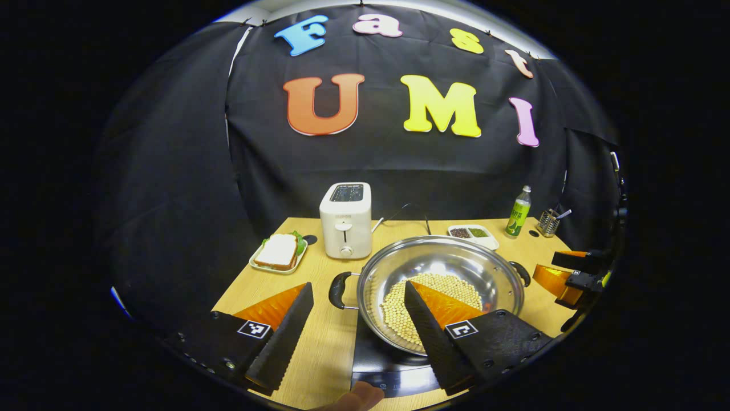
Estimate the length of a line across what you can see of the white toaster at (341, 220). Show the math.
Physical size ~ 11.3 cm
Edges: (322, 221), (371, 220)
Apparent size = sqrt((371 - 322)**2 + (221 - 220)**2) = 49 px
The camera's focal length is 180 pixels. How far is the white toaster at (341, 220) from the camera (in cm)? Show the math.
Distance = focal length * physical size / apparent size = 180 * 11.3 / 49 = 41.5 cm
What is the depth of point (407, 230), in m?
0.59
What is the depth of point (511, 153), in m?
0.59
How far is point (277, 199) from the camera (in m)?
0.69
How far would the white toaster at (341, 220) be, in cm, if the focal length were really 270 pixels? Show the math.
Distance = focal length * physical size / apparent size = 270 * 11.3 / 49 = 62.3 cm
